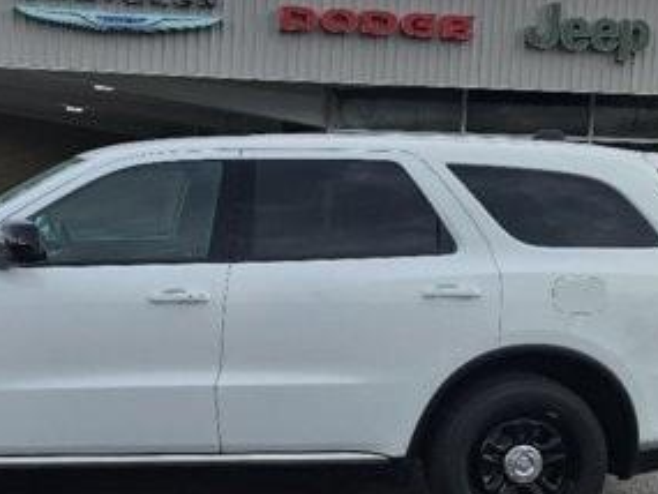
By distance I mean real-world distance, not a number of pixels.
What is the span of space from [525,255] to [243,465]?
58.6 inches

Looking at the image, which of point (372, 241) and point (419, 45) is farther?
point (419, 45)

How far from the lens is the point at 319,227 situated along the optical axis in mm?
4762

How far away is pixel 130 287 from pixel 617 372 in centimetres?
209

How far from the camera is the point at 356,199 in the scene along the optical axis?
15.9ft

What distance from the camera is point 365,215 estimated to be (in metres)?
4.83

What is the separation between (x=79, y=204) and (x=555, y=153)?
2112mm

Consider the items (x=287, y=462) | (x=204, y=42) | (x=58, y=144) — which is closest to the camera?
(x=287, y=462)

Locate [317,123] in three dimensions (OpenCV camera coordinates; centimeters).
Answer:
(-22, -217, 1981)

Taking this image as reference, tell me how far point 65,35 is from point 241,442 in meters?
14.3

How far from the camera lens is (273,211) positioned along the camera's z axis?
4730 mm

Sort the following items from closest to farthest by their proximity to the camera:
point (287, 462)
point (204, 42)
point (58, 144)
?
point (287, 462) → point (204, 42) → point (58, 144)

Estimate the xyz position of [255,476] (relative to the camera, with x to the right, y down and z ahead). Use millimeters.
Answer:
(-379, 1184, 5691)

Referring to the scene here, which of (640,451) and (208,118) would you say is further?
(208,118)

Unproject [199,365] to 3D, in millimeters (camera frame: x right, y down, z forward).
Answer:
(-528, 487, 4513)

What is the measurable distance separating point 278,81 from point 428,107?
2.89 metres

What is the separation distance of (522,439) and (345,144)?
1.48 meters

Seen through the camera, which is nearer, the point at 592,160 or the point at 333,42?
the point at 592,160

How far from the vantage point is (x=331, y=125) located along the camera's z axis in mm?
19764

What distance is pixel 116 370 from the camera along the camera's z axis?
443cm

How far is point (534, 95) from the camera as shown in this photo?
67.6ft

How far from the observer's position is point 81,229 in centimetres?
457

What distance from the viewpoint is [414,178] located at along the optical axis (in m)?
4.92
